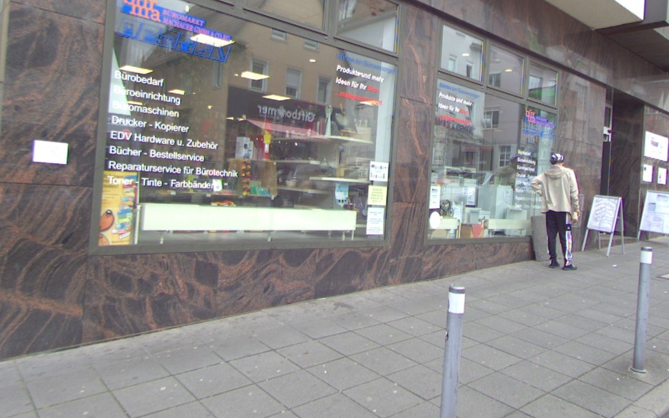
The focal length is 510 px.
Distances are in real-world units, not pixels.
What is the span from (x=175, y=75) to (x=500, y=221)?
511cm

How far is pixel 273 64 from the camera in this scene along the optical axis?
9.78 meters

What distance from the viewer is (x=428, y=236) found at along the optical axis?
262 inches

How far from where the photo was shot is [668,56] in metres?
10.6

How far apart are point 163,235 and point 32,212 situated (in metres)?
1.09

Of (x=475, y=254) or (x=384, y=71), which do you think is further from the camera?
(x=475, y=254)

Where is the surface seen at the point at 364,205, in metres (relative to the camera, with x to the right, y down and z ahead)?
(0.40, -0.05, 6.66)

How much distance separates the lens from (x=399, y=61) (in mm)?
5889

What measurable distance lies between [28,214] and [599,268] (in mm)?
7401

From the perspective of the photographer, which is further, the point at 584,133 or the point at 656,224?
the point at 656,224

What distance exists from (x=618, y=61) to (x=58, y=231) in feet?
32.6

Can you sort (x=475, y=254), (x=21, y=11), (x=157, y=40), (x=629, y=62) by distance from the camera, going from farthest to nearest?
(x=629, y=62) > (x=475, y=254) > (x=157, y=40) > (x=21, y=11)

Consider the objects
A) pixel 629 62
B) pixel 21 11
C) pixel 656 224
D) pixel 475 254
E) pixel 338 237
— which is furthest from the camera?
pixel 656 224

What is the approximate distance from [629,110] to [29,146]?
1164cm

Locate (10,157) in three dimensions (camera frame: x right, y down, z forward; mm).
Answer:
(-2241, -347, 3509)

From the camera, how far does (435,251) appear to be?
21.7 feet

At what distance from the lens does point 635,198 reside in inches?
437

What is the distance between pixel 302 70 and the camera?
33.5 feet

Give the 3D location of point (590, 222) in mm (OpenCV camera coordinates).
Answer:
(4699, 228, 9338)

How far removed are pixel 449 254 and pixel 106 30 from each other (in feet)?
15.6

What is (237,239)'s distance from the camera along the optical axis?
16.5ft

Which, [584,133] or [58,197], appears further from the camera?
[584,133]

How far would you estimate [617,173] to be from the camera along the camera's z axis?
1137cm
